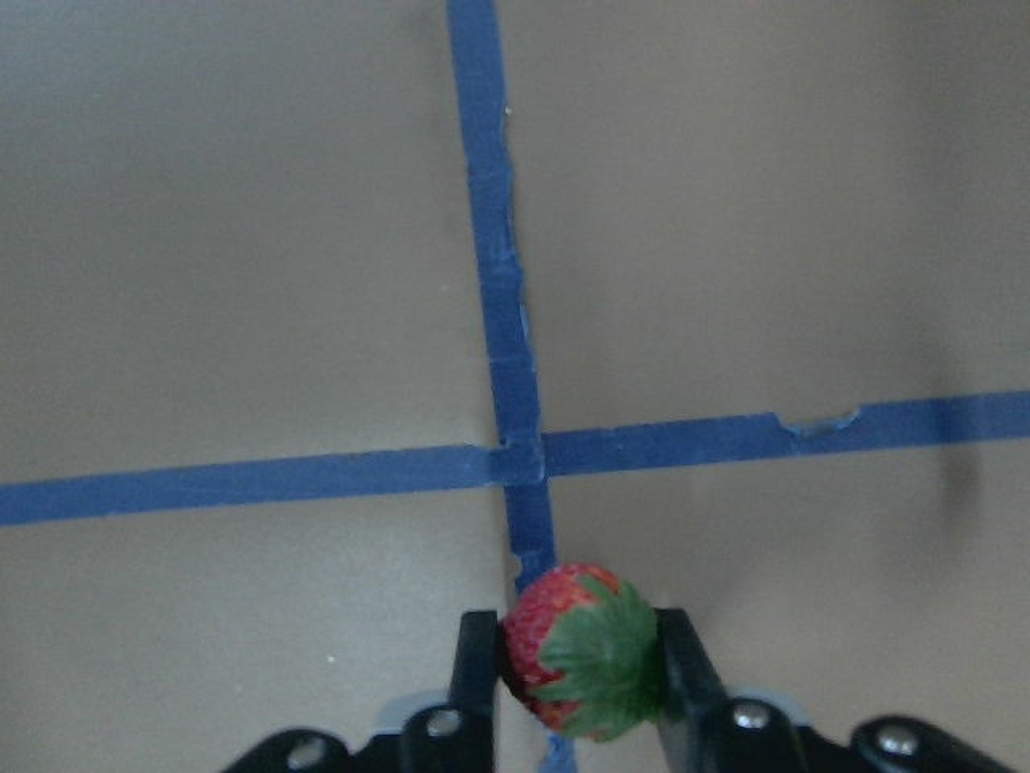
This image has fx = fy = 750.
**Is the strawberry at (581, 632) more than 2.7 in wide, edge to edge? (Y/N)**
N

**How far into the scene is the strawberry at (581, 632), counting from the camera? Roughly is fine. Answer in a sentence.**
The strawberry at (581, 632) appears at a camera distance of 13 cm.

